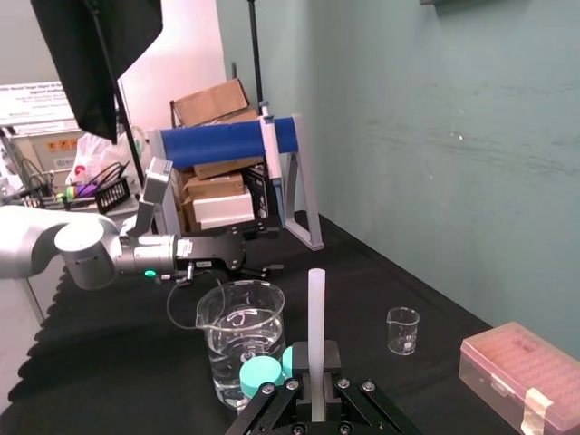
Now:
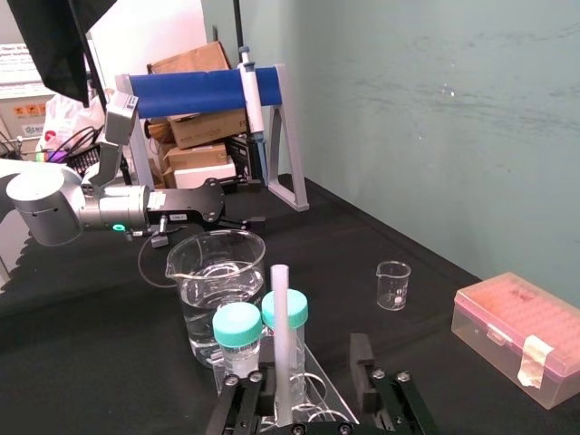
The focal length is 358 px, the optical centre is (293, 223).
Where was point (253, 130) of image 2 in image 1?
[271, 175]
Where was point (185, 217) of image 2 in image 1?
[210, 264]
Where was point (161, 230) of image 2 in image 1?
[189, 277]
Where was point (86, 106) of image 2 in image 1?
[114, 143]
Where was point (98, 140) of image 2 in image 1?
[123, 175]
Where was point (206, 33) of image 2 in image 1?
[225, 70]
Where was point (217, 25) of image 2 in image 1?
[236, 62]
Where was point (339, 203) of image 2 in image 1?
[352, 242]
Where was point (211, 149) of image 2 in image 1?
[229, 180]
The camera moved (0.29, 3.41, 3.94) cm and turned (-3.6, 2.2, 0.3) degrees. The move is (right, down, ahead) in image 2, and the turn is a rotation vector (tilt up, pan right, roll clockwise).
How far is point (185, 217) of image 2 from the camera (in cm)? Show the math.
Same point in image 1: (210, 264)
Lens distortion: small
Corrected for the turn = (210, 264) rotated by (3.6, -2.2, -0.3) degrees = (196, 242)
Disparity in y = 242 - 217 = 25 px
Pixels from centre = 242 - 223 = 19 px
Depth = (focal length * move down - pixels from centre * move ahead) / disparity = (358 * 3.41 - 19 * 3.94) / 25 = (1220.78 - 74.86) / 25 = 1145.92 / 25 = 45.8 cm
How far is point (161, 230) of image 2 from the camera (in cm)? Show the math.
Same point in image 1: (189, 277)
Lens distortion: small
Corrected for the turn = (189, 277) rotated by (3.6, -2.2, -0.3) degrees = (175, 255)
Disparity in y = 255 - 230 = 25 px
Pixels from centre = 255 - 223 = 32 px
Depth = (focal length * move down - pixels from centre * move ahead) / disparity = (358 * 3.41 - 32 * 3.94) / 25 = (1220.78 - 126.08) / 25 = 1094.7 / 25 = 43.8 cm
